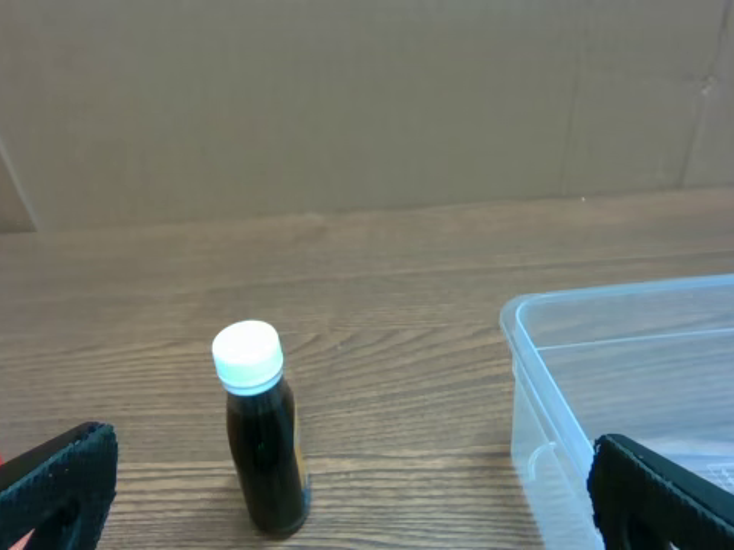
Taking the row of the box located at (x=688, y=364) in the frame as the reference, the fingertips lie below it.
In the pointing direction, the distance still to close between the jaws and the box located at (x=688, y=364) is 159 mm.
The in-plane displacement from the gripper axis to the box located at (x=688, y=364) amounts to 192 mm to the right and 96 mm down.
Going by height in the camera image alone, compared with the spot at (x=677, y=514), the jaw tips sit higher.
